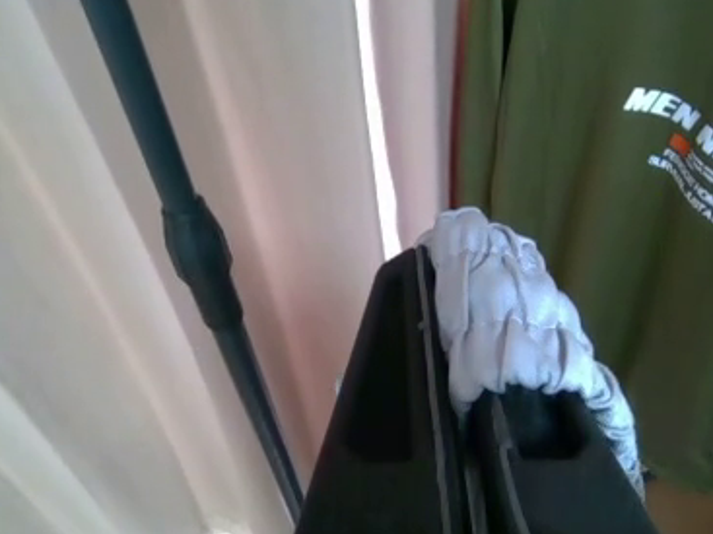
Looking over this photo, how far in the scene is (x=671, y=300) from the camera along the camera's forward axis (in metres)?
0.532

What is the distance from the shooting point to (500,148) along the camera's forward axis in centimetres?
56.0

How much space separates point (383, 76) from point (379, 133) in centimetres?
5.4

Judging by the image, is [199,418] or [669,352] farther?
[199,418]

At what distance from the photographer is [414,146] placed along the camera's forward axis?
1.787ft

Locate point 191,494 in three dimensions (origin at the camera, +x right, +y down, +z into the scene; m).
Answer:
(-0.258, 0.355, 0.973)

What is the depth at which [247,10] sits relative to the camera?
1.585 ft

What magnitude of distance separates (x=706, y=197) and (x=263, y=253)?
1.420 ft

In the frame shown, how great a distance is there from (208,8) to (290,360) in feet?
1.488

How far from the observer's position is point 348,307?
2.354 feet

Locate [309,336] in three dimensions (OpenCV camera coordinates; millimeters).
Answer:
(-58, 87, 779)

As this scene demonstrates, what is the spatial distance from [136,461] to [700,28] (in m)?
0.798

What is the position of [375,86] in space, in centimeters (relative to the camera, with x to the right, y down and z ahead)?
(1.6, -14.4, 50.6)

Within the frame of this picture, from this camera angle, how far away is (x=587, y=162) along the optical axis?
0.515 m

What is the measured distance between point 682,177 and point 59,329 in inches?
23.34

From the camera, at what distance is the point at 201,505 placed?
1.014 meters

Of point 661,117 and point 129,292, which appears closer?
point 661,117

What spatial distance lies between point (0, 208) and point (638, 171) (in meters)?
0.527

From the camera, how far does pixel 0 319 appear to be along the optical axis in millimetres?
588

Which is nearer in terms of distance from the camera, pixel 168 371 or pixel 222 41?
pixel 222 41

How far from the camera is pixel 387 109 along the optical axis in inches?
20.51
